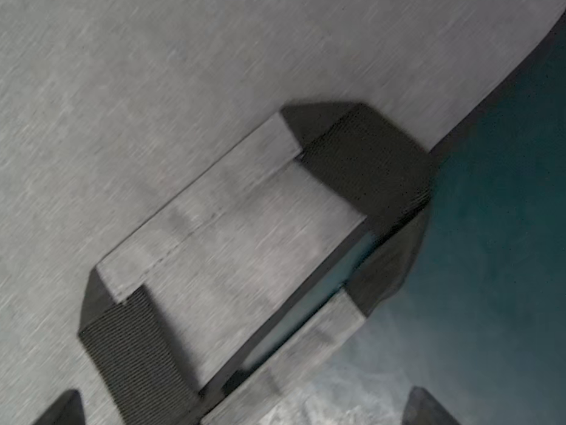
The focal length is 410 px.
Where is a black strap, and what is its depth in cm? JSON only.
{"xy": [125, 336], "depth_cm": 18.3}
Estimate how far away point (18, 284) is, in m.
0.20
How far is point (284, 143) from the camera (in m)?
0.18
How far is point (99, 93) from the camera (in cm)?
18.9
